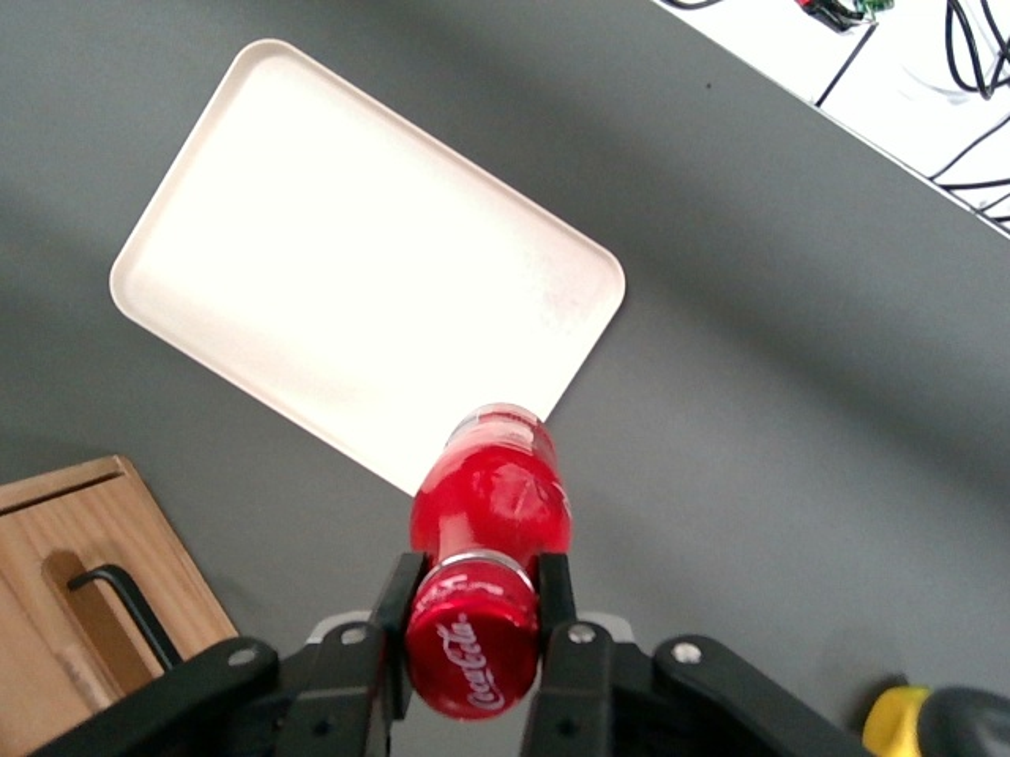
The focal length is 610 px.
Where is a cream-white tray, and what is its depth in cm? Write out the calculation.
Position in the image: (317, 251)
Endpoints: (175, 159), (556, 402)
Size in the image = sqrt((556 - 175)^2 + (402 - 159)^2) = 452 px
True size ≈ 38.5 cm
Distance = focal length * true size / size in the image = 610 * 38.5 / 452 = 52.0 cm
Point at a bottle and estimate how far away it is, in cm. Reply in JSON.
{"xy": [490, 511], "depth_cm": 15.5}
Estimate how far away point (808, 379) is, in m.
0.534
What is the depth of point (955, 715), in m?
0.503
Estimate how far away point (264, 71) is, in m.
0.508
